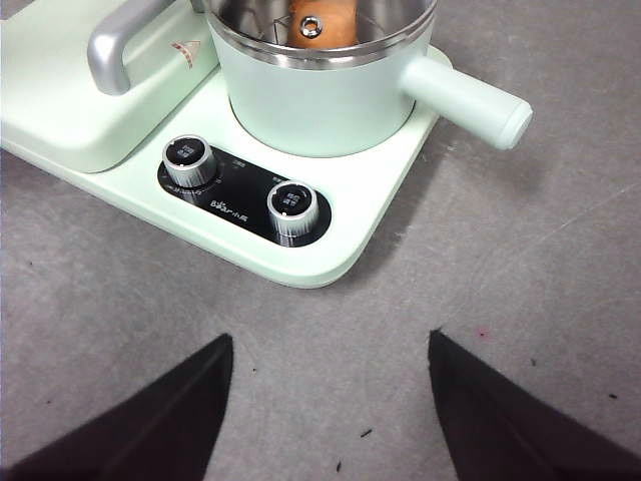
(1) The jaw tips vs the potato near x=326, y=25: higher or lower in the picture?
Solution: lower
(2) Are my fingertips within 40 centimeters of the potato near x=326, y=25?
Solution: yes
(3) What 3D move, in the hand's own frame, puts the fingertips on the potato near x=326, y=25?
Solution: left: 0.2 centimeters / up: 9.5 centimeters / forward: 22.1 centimeters
